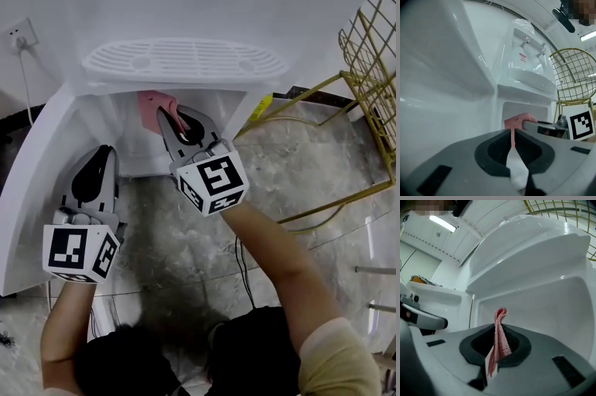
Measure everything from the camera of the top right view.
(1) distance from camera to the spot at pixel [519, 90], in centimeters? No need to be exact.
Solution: 16
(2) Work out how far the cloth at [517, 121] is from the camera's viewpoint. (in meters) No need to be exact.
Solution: 0.20
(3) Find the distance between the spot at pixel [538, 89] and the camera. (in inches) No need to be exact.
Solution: 7
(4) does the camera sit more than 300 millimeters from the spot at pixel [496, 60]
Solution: No.
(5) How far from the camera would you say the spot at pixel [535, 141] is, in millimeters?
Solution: 55
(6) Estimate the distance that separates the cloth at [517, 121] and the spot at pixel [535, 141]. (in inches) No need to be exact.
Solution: 6
